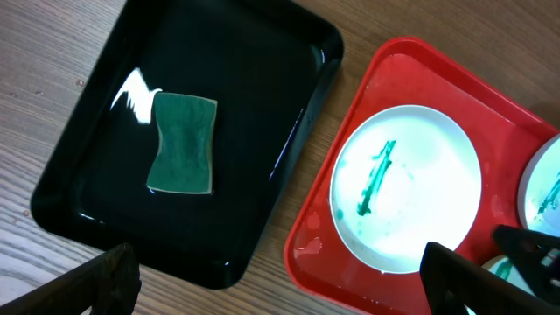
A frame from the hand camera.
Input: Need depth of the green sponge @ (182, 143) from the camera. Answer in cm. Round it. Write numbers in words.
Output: twenty-six centimetres
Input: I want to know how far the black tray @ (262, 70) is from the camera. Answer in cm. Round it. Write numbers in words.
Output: twenty-nine centimetres
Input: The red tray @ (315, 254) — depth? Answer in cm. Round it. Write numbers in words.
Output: thirty-two centimetres
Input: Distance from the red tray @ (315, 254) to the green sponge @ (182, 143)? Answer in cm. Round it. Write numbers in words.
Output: eighteen centimetres
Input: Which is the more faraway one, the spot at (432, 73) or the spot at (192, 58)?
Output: the spot at (432, 73)
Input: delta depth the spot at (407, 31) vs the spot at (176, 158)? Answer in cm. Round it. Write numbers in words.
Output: seven centimetres
